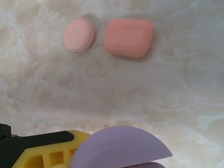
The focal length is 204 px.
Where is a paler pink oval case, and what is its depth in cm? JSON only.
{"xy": [78, 34], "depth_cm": 28.4}
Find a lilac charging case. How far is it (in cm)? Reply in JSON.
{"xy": [121, 152], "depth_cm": 8.5}
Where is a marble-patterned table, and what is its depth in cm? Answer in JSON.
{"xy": [12, 69], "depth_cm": 39.1}
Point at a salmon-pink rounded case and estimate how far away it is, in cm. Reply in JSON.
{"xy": [129, 38], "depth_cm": 23.8}
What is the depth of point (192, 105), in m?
0.210
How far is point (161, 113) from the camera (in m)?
0.227
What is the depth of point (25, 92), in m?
0.360
